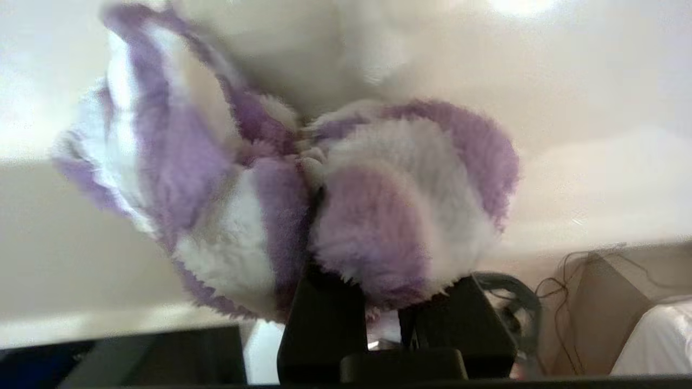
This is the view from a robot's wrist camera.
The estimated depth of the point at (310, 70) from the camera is 14.8 cm.
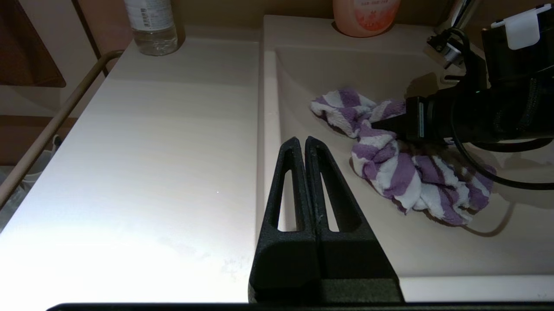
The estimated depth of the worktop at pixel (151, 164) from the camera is 31.7 cm.
